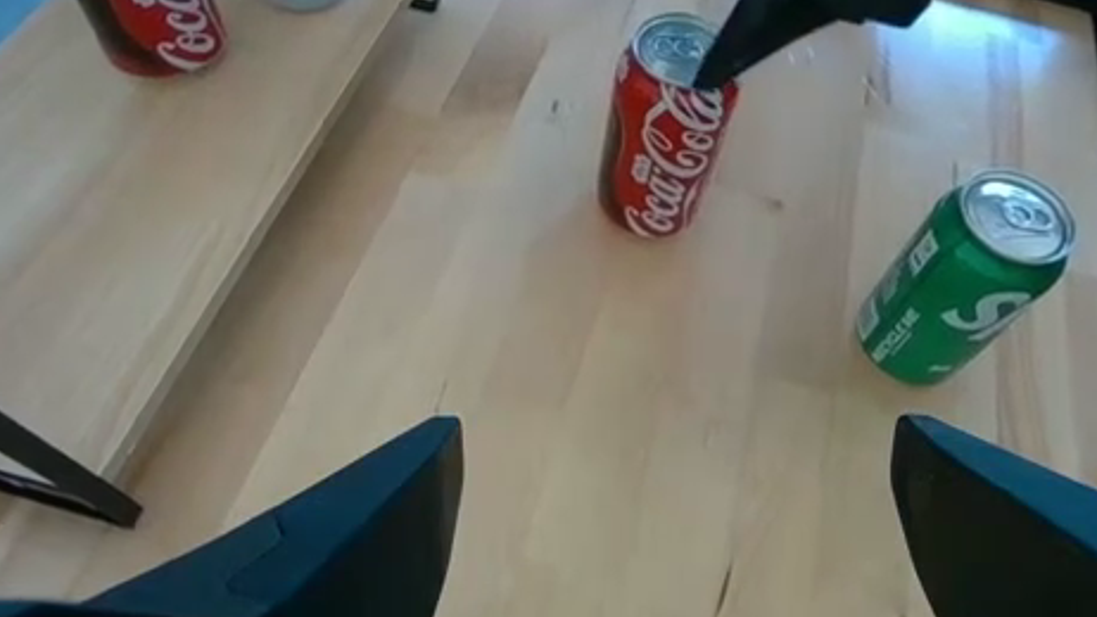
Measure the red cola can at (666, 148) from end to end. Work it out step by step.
Real size ~ 12.7 cm
Edges: (652, 235), (688, 15)
Apparent size = sqrt((688 - 652)**2 + (235 - 15)**2) = 223 px
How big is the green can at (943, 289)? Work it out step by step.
Real size ~ 12.6 cm
Edges: (869, 356), (1053, 191)
Apparent size = sqrt((1053 - 869)**2 + (356 - 191)**2) = 247 px
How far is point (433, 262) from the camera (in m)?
0.45
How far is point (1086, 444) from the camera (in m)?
0.44
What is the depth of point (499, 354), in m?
0.42
